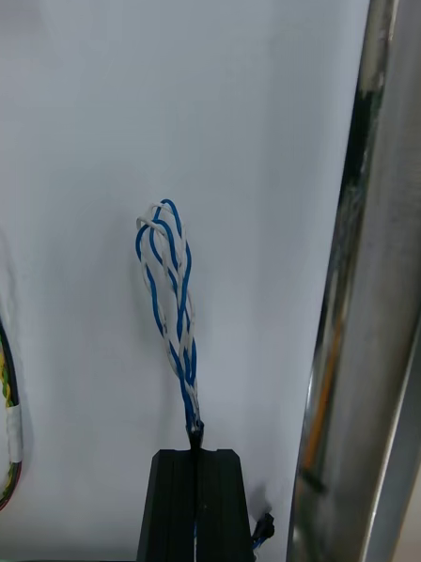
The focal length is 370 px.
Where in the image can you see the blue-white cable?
(172,290)

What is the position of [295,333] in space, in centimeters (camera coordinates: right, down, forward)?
(2.9, 1.8, 12.9)

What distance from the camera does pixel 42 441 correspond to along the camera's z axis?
13.8 cm

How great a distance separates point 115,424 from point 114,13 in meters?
0.131

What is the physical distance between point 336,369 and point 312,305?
0.90 inches

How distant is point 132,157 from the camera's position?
0.350 feet

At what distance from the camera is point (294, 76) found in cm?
10.3

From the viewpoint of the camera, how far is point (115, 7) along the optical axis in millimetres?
94

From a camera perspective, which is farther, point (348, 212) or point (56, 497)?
point (56, 497)

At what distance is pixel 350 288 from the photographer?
0.118 metres

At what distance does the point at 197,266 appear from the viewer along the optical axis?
11.9cm

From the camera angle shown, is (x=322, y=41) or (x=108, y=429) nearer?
(x=322, y=41)

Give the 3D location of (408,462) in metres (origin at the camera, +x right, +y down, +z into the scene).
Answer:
(0.060, 0.055, 0.113)

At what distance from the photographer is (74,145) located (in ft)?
0.343

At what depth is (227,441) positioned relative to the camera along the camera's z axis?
0.467ft

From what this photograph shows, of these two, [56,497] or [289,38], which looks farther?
[56,497]

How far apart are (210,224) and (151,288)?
0.091 ft

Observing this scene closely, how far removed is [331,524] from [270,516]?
27 millimetres
